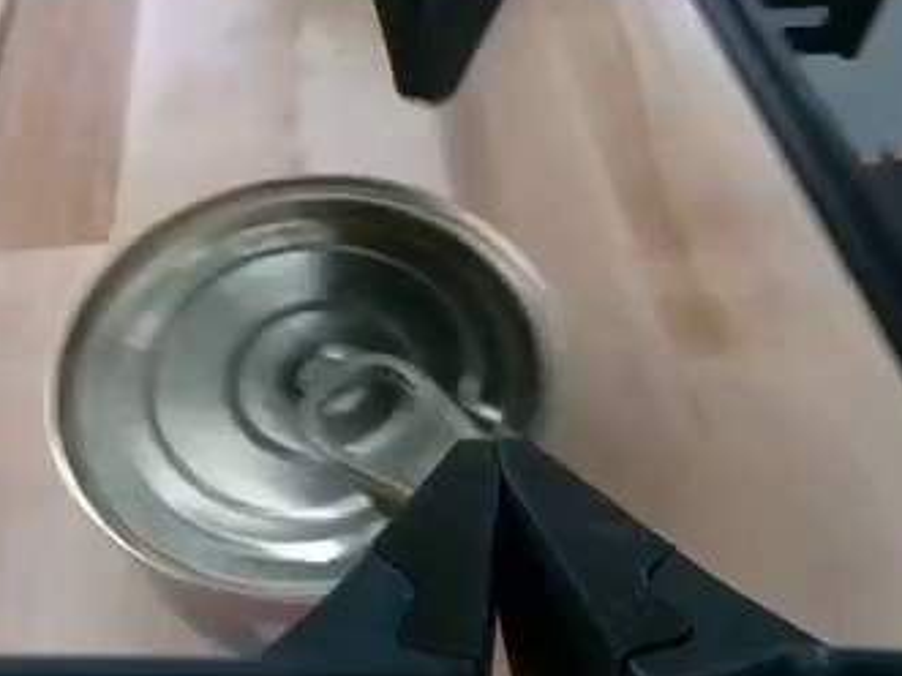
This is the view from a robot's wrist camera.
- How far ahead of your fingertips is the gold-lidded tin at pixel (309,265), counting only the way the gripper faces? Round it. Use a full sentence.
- The approach-axis offset between the TCP and the gold-lidded tin at pixel (309,265) is 2in.
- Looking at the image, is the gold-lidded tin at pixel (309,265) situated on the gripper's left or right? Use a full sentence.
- The side of the gripper that the gold-lidded tin at pixel (309,265) is on is the left.
